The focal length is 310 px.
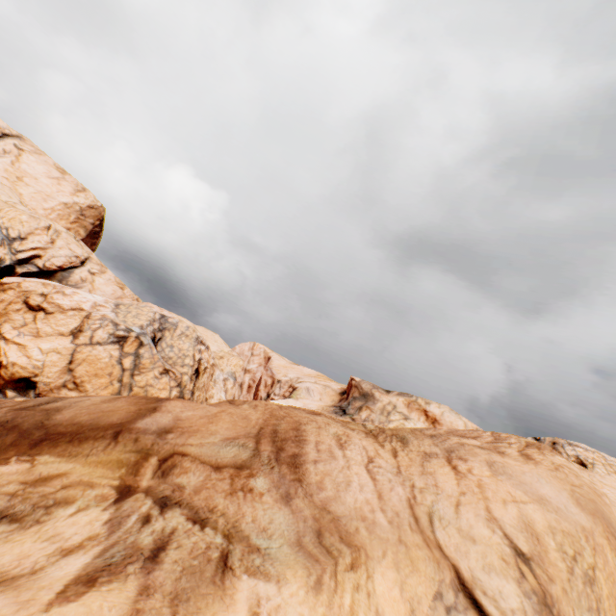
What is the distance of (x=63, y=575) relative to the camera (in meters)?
2.36

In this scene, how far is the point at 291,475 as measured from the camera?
511cm

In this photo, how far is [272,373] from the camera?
45594 millimetres

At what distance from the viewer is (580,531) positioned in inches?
223

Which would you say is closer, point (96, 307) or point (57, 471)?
point (57, 471)

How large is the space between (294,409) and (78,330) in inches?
1150

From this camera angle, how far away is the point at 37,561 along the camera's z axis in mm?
2658

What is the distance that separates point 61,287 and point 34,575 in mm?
33583

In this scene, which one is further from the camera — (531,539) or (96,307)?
(96,307)

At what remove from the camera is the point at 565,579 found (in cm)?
480

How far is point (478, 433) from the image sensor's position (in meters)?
9.24

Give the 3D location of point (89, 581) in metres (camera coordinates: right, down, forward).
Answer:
(-1.58, 1.98, 2.23)

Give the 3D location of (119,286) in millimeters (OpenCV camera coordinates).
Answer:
(-22376, -2575, 36625)

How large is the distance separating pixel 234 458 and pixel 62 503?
239 cm

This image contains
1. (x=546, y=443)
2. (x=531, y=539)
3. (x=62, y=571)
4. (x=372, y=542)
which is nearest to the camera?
(x=62, y=571)

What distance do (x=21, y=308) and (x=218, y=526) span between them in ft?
108

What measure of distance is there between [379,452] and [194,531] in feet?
16.7

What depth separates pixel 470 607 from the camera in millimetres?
4020

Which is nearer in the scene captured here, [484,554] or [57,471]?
[57,471]

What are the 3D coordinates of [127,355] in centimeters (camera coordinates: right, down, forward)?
(-1771, 467, 3022)

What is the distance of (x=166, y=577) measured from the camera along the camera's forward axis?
8.45 ft

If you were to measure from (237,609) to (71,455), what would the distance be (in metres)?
3.64

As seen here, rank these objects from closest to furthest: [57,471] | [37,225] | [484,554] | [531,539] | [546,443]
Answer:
[57,471], [484,554], [531,539], [37,225], [546,443]
